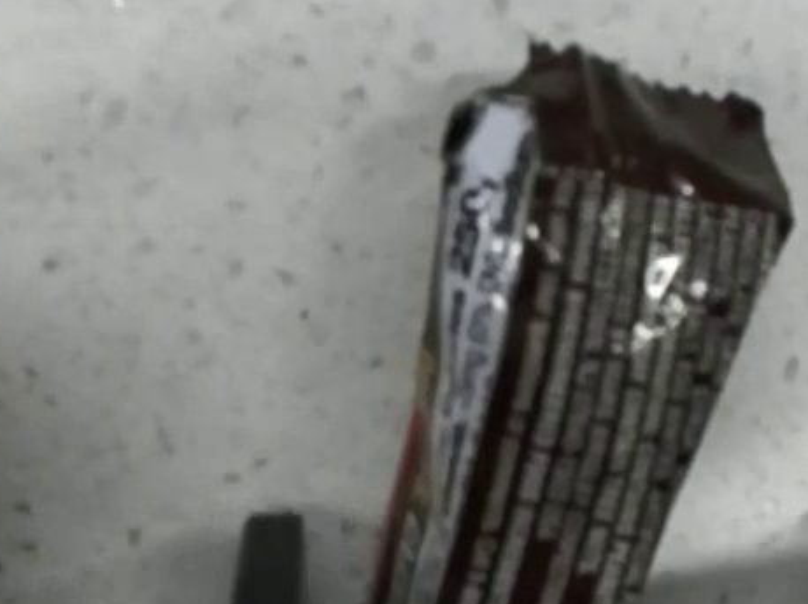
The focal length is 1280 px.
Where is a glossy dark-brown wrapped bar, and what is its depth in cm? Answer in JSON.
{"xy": [584, 429], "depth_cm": 12.8}
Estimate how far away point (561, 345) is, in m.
0.12
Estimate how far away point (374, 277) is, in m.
0.15
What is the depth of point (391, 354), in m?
0.15
